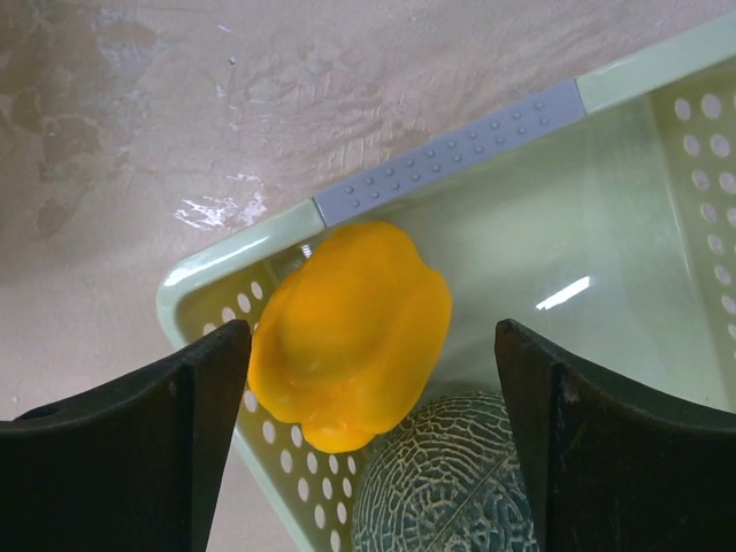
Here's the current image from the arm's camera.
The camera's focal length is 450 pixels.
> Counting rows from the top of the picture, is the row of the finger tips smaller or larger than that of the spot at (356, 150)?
larger
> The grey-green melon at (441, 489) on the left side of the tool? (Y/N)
N
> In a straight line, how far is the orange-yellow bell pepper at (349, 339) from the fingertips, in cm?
about 0.8 centimetres
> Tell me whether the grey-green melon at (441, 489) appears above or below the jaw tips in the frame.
below
